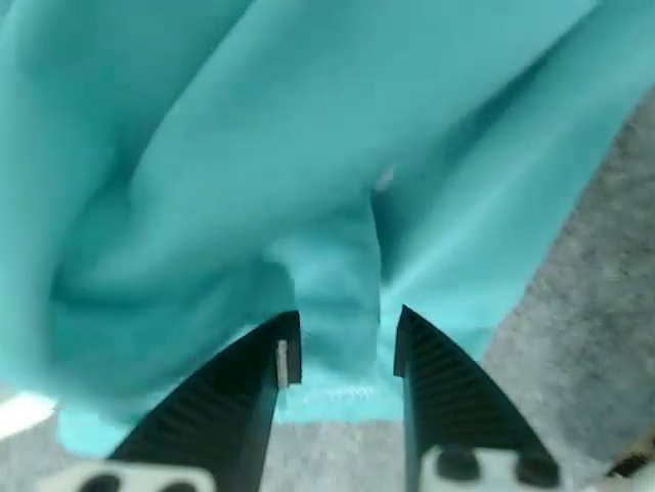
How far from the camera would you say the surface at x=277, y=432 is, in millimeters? Maybe 175 mm.
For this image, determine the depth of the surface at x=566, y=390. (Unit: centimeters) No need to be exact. About 18 cm.
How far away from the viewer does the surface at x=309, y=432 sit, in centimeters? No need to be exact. I'd say 18 cm.
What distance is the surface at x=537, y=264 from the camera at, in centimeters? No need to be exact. About 15 cm from the camera.
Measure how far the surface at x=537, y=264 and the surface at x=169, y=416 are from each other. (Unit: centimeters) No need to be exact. I get 12 cm.
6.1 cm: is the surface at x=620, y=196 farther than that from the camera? Yes
